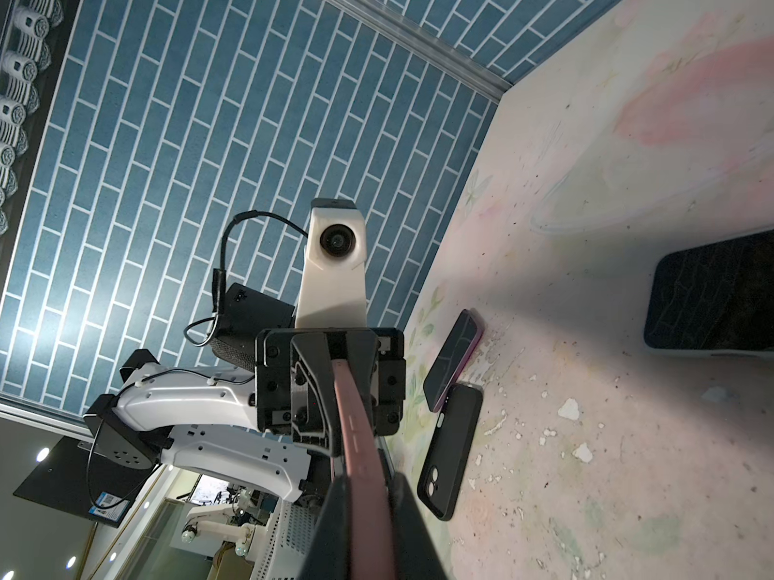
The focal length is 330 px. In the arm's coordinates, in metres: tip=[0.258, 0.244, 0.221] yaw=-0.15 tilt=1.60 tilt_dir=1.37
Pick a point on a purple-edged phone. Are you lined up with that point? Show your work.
Purple-edged phone: at (452, 359)
Spot straight below the gripper: right of the image
Offset right in the image ~ -0.103 m
Offset up in the image ~ 0.349 m
Image right, in the arm's axes = (cos(yaw), sin(yaw)) = (cos(-0.15), sin(-0.15)) = (0.989, -0.149)
Image up, in the arm's axes = (-sin(yaw), cos(yaw)) = (0.149, 0.989)
Move = offset right * image right + offset up * image up = -0.103 * (0.989, -0.149) + 0.349 * (0.149, 0.989) = (-0.050, 0.361) m
New position = tip + move = (0.258, 0.244) + (-0.050, 0.361) = (0.208, 0.605) m
Distance to move = sqrt((-0.050)**2 + 0.361**2) = 0.364 m
Lined up (within 0.02 m)? 0.364 >= 0.02, so no
